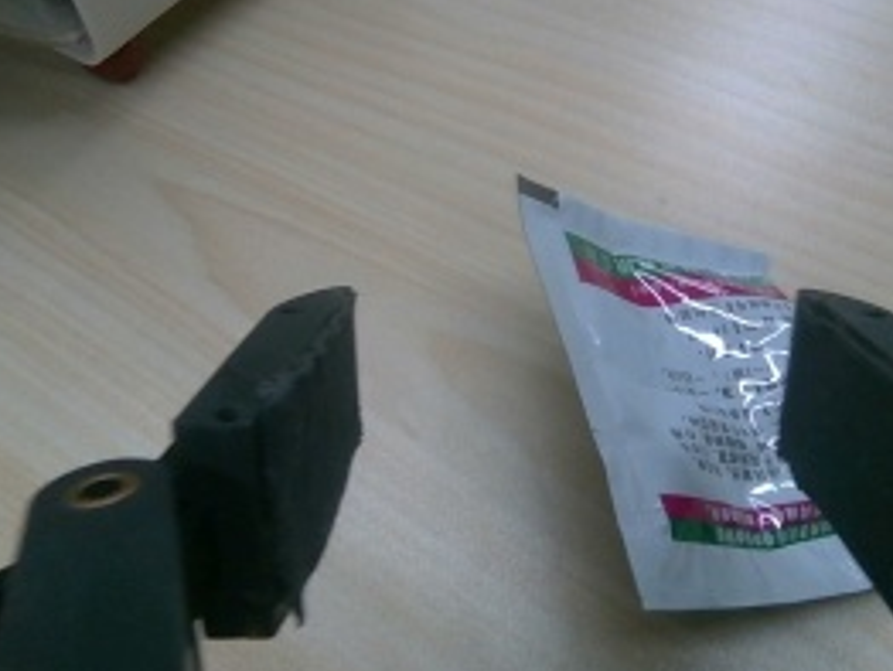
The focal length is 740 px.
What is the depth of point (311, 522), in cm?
7.8
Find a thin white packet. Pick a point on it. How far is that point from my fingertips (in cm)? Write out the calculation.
Where the fingertips would meet: at (561, 329), depth ≈ 11.2 cm
Thin white packet: at (666, 304), depth ≈ 15.0 cm
Forward = object depth - fingertip depth = 15.0 - 11.2 = 3.8 cm
Right of the fingertips ≈ 2.4 cm
Down from the fingertips ≈ -0.3 cm
Distance = √(forward² + right² + down²) = √(3.8² + 2.4² + (-0.3)²) = 4.5 cm
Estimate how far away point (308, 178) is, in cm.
19.2
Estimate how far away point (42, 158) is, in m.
0.193
